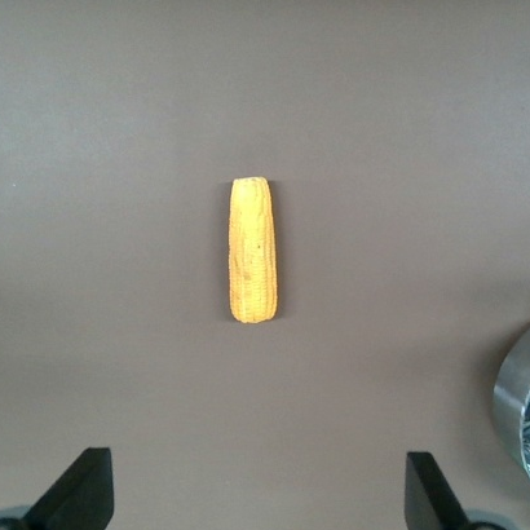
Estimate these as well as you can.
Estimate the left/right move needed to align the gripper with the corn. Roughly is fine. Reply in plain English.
3 cm to the left or so.

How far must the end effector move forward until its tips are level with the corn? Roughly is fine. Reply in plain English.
Close to 36 cm.

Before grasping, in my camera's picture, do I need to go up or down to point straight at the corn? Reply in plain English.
Move the hand up.

